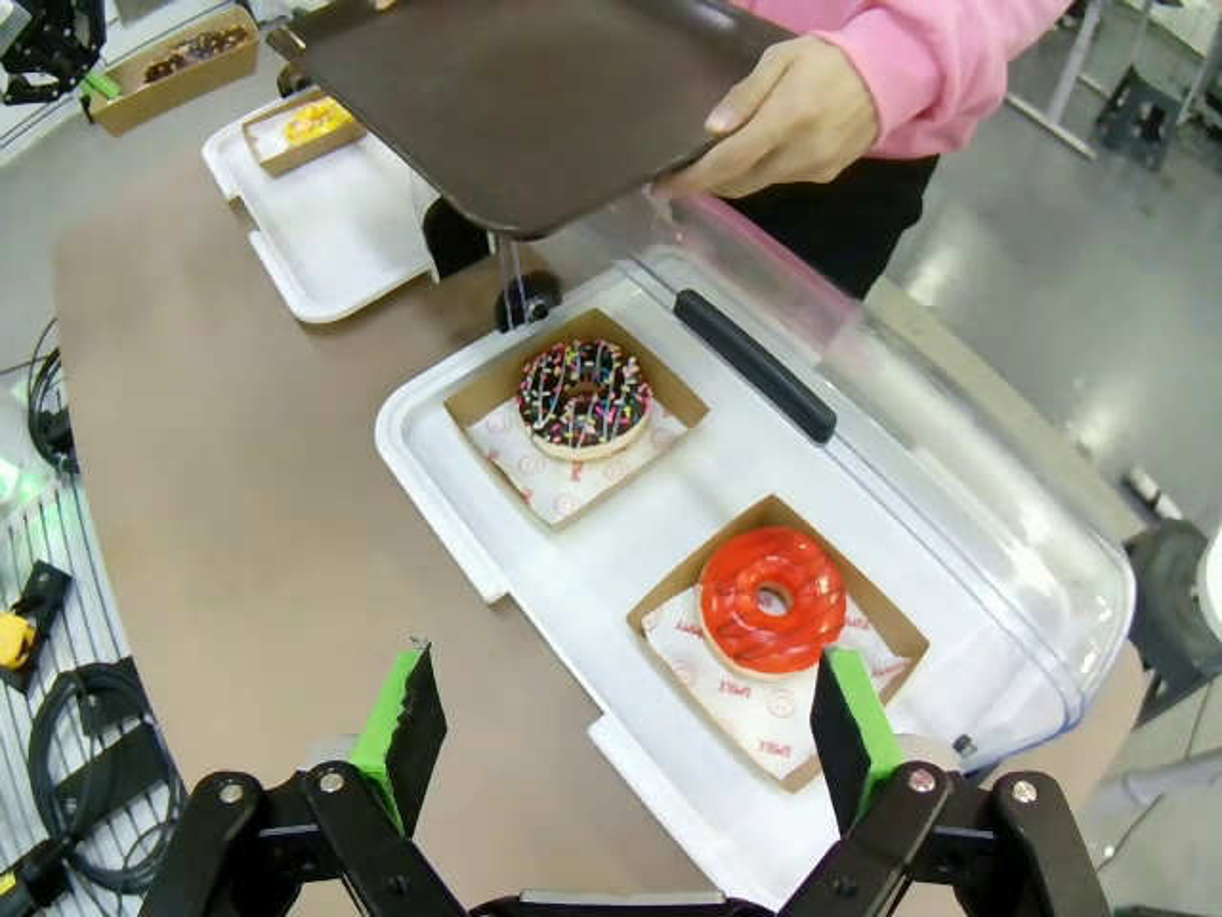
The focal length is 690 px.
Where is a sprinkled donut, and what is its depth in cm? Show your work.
Pixel: (583, 392)
Edges: (527, 427), (640, 371)
Size in pixels = sqrt((640 - 527)^2 + (427 - 371)^2) = 126 px
Actual size ≈ 8.9 cm
Distance = focal length * actual size / size in pixels = 690 * 8.9 / 126 = 48.7 cm
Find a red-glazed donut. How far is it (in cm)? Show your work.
Pixel: (766, 644)
Edges: (773, 528), (773, 675)
Size in pixels = 675 - 528 = 147 px
Actual size ≈ 9.0 cm
Distance = focal length * actual size / size in pixels = 690 * 9.0 / 147 = 42.2 cm
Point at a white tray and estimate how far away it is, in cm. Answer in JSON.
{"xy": [337, 239], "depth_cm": 61.8}
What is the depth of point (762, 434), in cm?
49.8
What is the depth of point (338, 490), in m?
0.486
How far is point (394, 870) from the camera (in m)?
0.074
